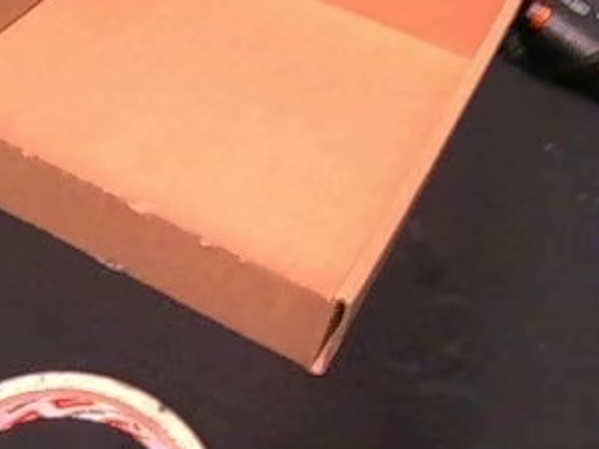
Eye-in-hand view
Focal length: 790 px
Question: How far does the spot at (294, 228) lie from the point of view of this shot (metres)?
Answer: 0.289 m

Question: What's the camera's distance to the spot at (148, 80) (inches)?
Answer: 13.0 in

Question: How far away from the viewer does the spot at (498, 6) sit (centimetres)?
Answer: 35.6 cm

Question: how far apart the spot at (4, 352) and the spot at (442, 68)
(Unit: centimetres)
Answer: 23.1 cm

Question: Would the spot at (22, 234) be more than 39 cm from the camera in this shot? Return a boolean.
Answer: false

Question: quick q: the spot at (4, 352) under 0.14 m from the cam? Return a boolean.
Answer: false

